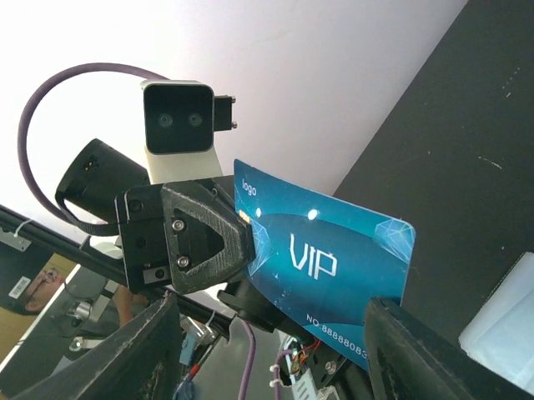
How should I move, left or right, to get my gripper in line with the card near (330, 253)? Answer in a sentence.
Relative to my fingers, the card near (330, 253) is on my right.

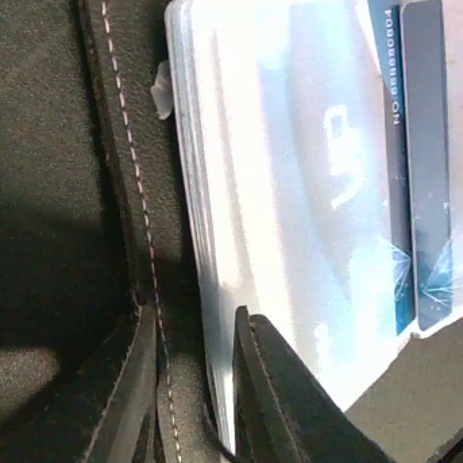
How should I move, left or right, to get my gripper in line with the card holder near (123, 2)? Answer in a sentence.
Relative to my fingers, the card holder near (123, 2) is on my left.

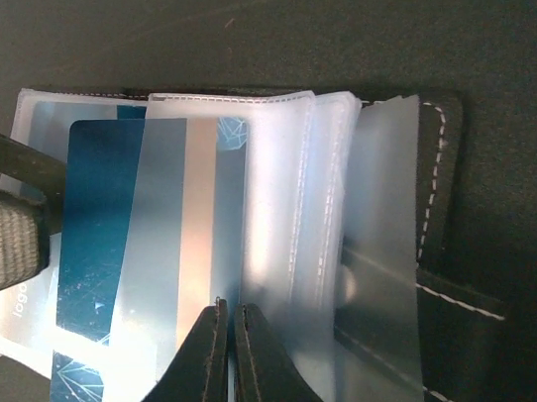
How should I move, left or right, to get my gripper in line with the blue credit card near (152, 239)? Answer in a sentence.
Relative to my fingers, the blue credit card near (152, 239) is on my left.

